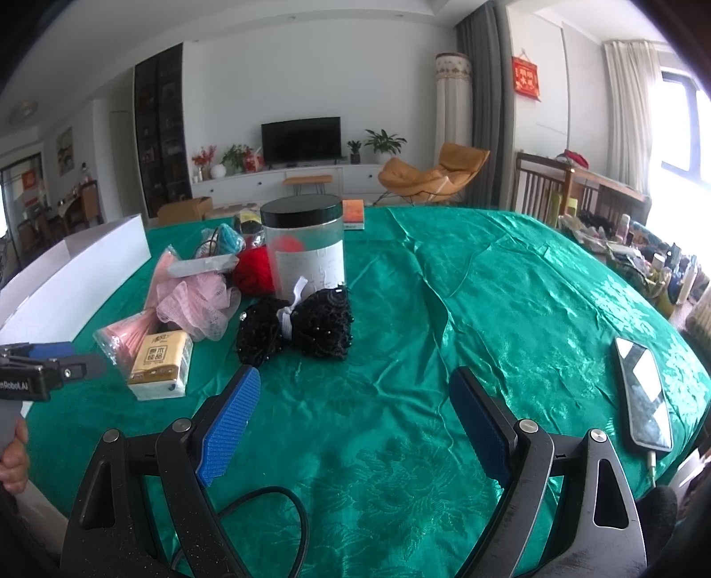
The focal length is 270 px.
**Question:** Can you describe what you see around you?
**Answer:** I'm looking over a table covered with a shiny green cloth, with a group of items on the left, including a clear jar, a small pack, pink netting and a sparkly black bow-like item. A phone lies on the right side of the table. Behind it is a bright living room with a television, potted plants and a tan lounge chair.

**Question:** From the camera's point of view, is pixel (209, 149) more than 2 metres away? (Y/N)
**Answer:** Y

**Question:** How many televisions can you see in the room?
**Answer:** There is one television.

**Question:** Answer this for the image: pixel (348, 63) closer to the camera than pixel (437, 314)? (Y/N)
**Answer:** N

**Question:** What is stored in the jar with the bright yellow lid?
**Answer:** The jar's lid is black, not yellow.

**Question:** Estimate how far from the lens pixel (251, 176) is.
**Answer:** 2.69 metres

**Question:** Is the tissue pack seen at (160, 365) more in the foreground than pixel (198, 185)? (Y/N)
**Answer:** Y

